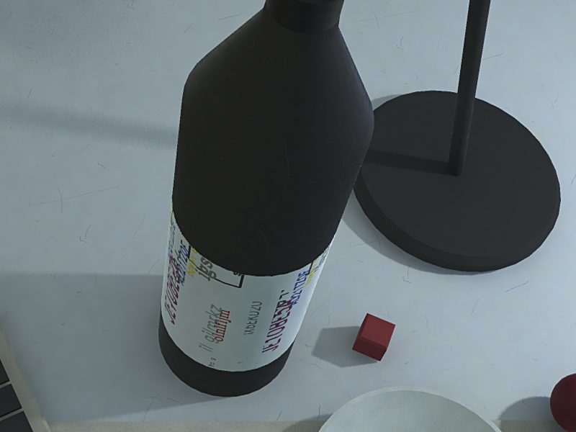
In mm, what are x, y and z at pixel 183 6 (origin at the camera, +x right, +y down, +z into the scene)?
(-87, -174, 769)

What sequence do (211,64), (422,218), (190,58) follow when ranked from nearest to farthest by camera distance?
(211,64) → (422,218) → (190,58)

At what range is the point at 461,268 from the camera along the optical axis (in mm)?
660

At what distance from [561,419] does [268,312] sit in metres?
0.222

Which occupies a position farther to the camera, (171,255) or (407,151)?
(407,151)

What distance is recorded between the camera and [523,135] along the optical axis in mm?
727

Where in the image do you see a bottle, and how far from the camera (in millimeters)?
(258, 193), 401 millimeters

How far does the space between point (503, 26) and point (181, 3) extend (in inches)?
11.18

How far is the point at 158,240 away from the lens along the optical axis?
642 millimetres

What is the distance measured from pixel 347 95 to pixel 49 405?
29.5 centimetres

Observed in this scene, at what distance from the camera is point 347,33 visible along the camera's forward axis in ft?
2.569

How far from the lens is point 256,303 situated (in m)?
0.483

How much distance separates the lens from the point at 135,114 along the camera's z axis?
2.294 ft

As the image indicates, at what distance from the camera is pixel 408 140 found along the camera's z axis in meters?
0.705

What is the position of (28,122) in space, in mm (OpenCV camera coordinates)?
(-190, -69, 680)

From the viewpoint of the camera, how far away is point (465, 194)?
68.5 centimetres

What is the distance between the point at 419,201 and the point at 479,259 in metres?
0.061

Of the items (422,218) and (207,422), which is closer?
(207,422)
